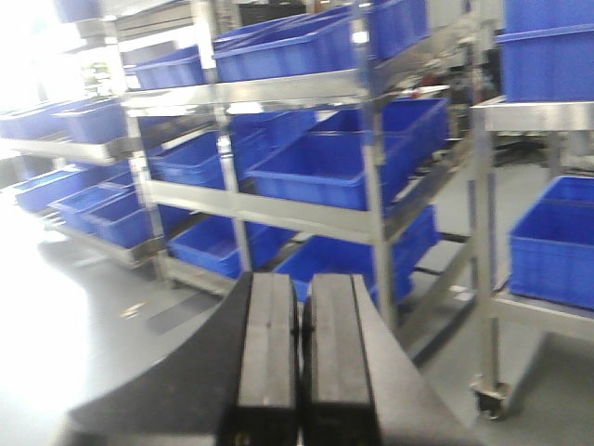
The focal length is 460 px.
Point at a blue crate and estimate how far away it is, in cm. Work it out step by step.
Position in the image: (548, 67)
Edge pixels: (545, 29), (546, 100)
Size in the image = √((546 − 545)² + (100 − 29)²) = 71 px
Physical size ≈ 14.7 cm
Distance = focal length × physical size ÷ size in the image = 460 × 14.7 ÷ 71 = 95.2 cm
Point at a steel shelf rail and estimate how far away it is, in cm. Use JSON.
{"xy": [496, 115], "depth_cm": 103.9}
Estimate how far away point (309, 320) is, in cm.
9.5
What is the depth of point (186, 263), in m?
2.180
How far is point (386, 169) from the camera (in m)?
1.389
